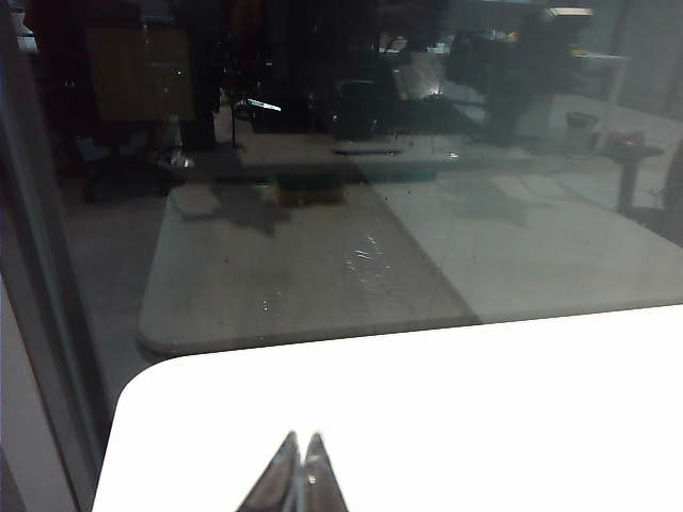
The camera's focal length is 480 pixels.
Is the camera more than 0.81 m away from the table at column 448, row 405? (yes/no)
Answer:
No.
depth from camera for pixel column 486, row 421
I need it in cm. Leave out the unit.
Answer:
37.5
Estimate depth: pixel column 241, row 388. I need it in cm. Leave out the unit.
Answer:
39.4
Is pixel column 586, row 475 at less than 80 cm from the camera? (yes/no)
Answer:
Yes.
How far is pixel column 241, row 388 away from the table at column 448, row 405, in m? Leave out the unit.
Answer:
0.167
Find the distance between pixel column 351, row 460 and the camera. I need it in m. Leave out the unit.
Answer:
0.337
